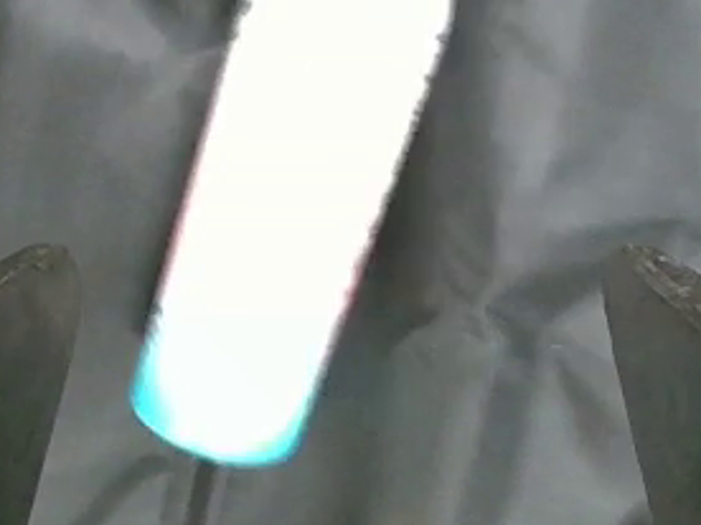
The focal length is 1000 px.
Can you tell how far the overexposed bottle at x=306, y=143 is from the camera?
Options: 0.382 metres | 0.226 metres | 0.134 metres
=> 0.226 metres
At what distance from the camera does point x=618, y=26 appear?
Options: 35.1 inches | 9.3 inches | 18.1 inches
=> 9.3 inches
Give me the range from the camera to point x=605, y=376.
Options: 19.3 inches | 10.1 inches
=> 10.1 inches
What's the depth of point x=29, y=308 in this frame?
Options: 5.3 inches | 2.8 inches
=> 5.3 inches
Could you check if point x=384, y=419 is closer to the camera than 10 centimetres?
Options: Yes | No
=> No
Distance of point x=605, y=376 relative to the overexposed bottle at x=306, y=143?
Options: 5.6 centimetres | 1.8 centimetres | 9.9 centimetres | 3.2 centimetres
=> 9.9 centimetres
